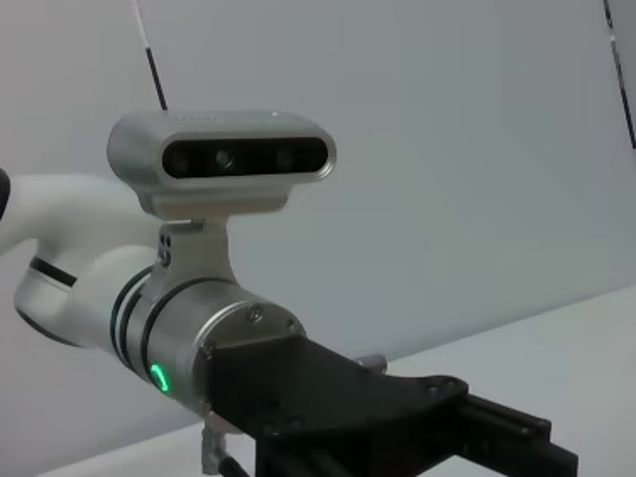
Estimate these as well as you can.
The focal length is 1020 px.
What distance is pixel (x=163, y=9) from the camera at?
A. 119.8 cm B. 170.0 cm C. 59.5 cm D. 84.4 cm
D.
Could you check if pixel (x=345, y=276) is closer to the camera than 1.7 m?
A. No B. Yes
B.
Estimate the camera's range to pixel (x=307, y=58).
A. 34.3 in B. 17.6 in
A.
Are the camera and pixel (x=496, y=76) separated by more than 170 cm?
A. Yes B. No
B.
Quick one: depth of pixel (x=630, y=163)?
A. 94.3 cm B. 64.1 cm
A.
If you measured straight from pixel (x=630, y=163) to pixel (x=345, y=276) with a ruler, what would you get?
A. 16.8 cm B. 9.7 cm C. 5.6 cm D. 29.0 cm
D.
